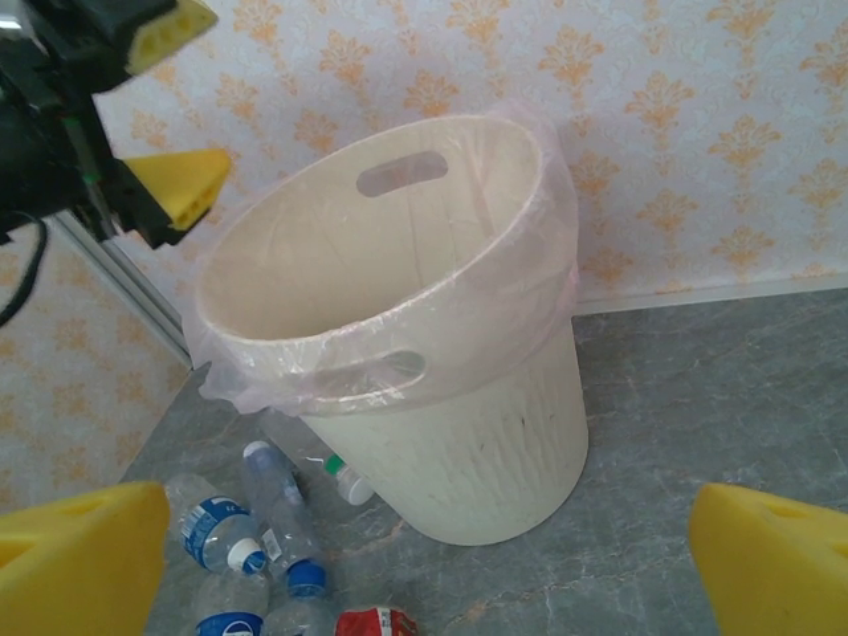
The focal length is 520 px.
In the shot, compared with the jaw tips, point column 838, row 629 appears lower.
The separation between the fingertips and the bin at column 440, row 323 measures 0.183 metres.
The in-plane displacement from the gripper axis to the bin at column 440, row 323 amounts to 0.005 metres right and 0.052 metres down.
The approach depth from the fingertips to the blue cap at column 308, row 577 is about 0.244 metres.
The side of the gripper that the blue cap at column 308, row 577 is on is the left.
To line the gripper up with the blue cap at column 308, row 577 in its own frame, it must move 0.342 metres down.
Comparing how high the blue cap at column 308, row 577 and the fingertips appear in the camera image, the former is lower.
